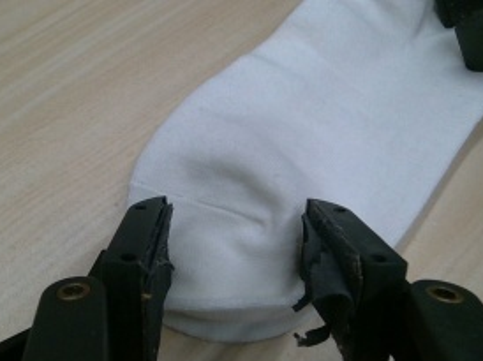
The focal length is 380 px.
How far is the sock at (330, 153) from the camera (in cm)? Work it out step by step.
Real span ≈ 8.8 cm
Endpoints: (247, 54), (400, 238)
Apparent span = √((400 - 247)² + (238 - 54)²) = 239 px
Depth = focal length × real span / apparent span = 380 × 8.8 / 239 = 14.0 cm
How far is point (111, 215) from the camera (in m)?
0.12
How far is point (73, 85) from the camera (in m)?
0.14
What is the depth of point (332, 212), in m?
0.09
